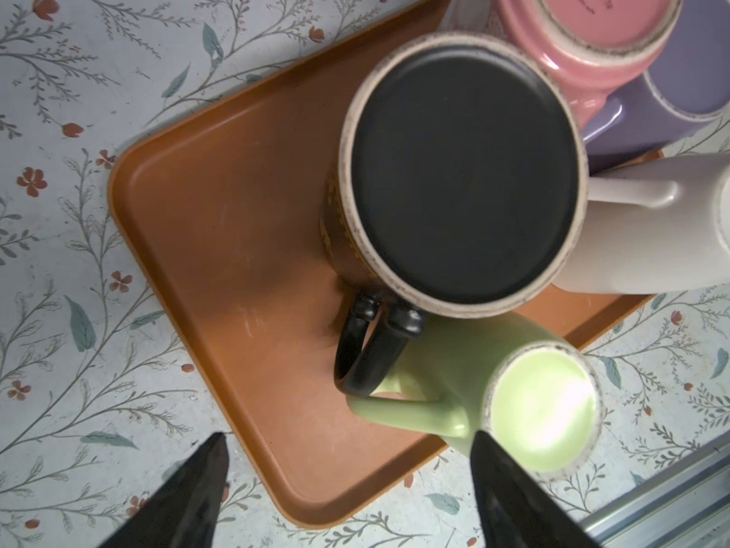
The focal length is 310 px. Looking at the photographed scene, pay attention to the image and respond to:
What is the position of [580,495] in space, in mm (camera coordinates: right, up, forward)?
(175, -169, 262)

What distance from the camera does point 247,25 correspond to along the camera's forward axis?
0.212 meters

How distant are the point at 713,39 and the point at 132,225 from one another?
350 millimetres

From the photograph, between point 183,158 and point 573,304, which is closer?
point 183,158

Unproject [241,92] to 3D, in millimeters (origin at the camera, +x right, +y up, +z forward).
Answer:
(-82, 111, 197)

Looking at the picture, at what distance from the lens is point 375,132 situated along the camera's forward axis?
0.113 m

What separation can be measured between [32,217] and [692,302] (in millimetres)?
511

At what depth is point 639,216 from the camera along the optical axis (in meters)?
0.177

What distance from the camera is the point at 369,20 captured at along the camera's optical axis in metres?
0.229

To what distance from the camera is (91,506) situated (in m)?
0.190

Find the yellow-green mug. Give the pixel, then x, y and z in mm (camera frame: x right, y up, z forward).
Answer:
(540, 408), at (74, -53, 134)

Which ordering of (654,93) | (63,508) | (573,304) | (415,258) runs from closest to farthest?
(415,258)
(654,93)
(63,508)
(573,304)

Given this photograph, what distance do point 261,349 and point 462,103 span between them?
178 mm

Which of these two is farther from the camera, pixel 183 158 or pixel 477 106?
pixel 183 158

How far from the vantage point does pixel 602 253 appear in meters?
0.203

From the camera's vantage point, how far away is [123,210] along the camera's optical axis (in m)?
0.188

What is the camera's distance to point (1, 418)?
0.181m

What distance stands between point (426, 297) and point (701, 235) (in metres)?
0.150
